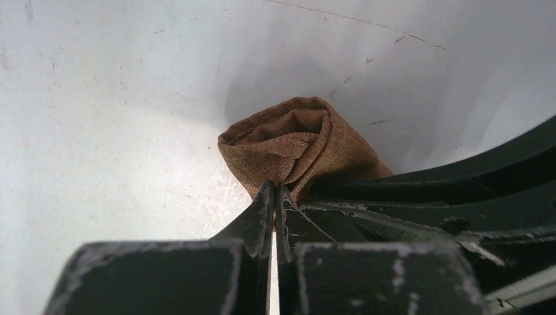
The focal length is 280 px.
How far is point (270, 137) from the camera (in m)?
0.152
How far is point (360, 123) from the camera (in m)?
0.172
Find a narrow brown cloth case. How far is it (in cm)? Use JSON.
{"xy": [294, 146], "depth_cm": 14.2}
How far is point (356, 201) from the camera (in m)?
0.143
